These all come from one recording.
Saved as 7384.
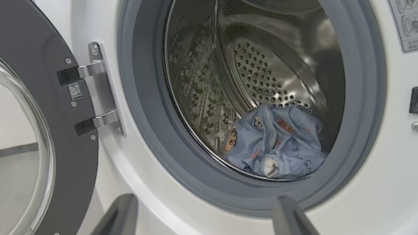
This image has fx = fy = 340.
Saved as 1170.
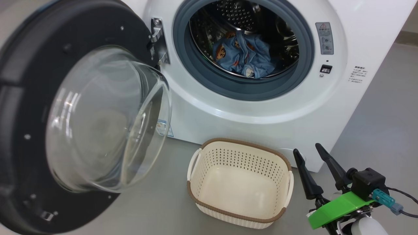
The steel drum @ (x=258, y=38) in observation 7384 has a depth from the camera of 68 centimeters.
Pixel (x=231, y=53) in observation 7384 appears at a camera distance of 70 centimeters.
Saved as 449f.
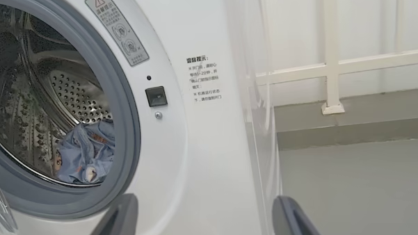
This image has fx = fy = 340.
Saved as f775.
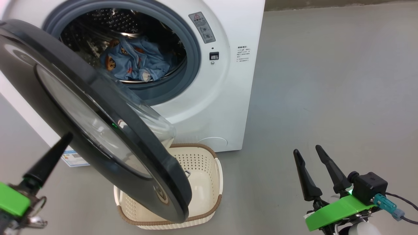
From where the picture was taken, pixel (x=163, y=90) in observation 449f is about 37 centimeters away.
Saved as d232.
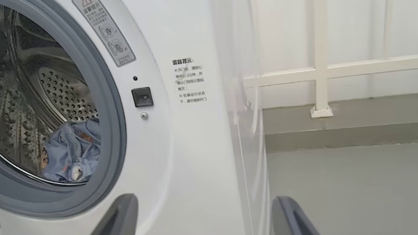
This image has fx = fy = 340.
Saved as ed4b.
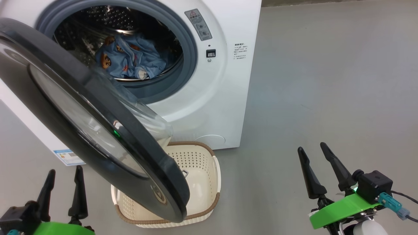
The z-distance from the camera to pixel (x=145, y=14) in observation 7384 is 42 centimeters.
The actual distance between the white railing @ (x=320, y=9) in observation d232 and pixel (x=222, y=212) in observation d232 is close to 82 centimeters.
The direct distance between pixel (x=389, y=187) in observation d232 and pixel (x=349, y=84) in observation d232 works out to 41 centimeters.
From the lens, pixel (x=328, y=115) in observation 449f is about 112 centimeters away.
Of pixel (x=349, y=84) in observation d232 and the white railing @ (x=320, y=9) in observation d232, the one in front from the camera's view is the white railing @ (x=320, y=9) in observation d232.
